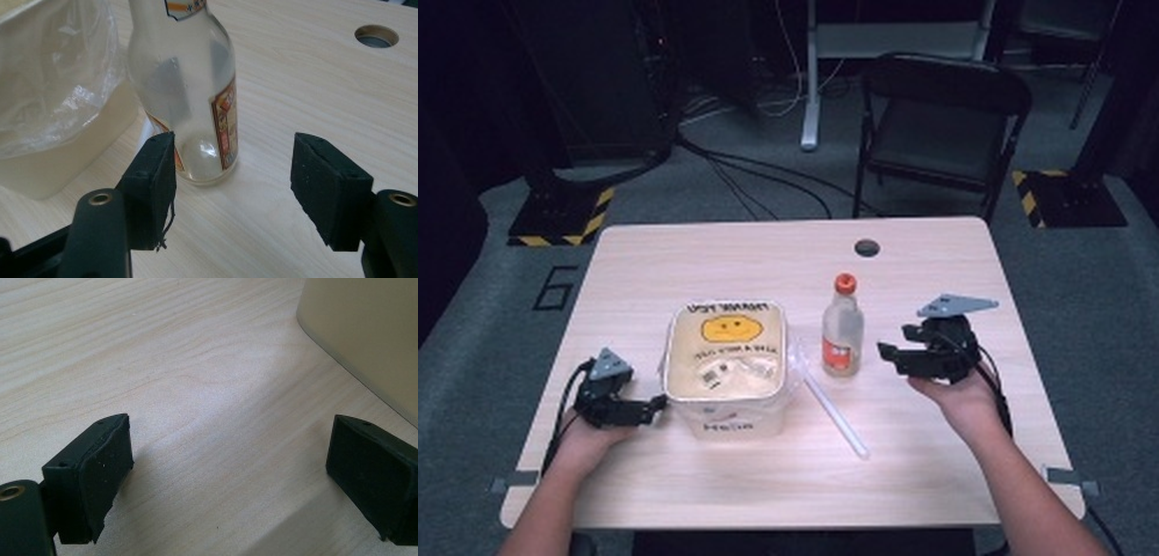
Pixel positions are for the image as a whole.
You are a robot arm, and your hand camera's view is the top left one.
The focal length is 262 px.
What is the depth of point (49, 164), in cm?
21.7
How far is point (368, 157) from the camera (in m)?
0.23
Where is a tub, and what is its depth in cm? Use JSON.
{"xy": [47, 157], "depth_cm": 21.1}
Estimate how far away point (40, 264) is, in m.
0.06
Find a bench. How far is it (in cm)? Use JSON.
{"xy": [340, 98], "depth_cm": 27.3}
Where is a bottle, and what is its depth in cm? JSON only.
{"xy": [189, 93], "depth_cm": 13.8}
